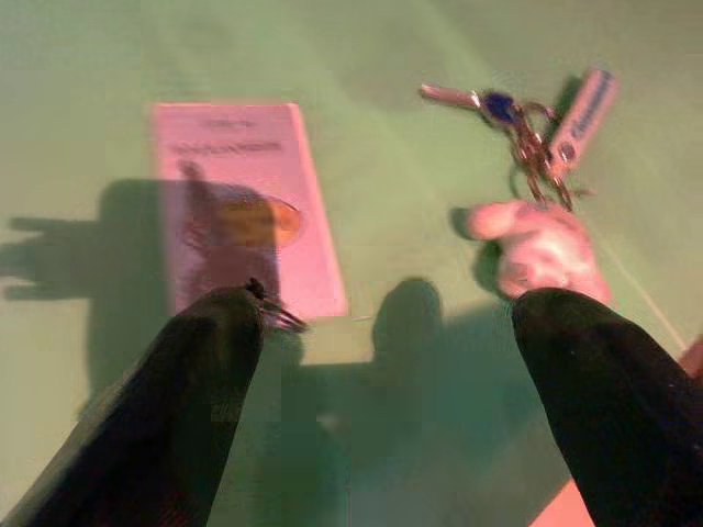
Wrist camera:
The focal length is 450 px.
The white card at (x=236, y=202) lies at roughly 14.2 centimetres from the camera.
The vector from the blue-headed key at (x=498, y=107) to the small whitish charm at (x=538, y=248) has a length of 7.5 centimetres.
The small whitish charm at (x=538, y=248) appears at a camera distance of 14.8 centimetres.
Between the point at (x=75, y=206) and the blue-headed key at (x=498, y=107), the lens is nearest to the point at (x=75, y=206).
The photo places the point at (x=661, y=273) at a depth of 18.9 centimetres.
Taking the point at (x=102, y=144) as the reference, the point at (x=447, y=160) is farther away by 3.8 centimetres.
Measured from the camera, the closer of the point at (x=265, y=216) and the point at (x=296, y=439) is the point at (x=296, y=439).
